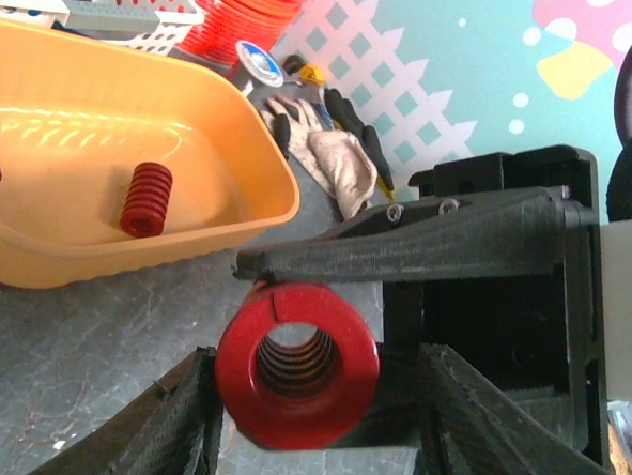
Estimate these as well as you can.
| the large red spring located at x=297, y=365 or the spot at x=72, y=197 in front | The large red spring located at x=297, y=365 |
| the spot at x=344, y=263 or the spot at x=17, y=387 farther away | The spot at x=17, y=387 |
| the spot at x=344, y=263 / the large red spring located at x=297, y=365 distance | 27 mm |
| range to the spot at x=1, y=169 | 267 mm |
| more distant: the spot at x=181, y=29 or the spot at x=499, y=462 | The spot at x=181, y=29 |
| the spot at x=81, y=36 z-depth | 289 mm |
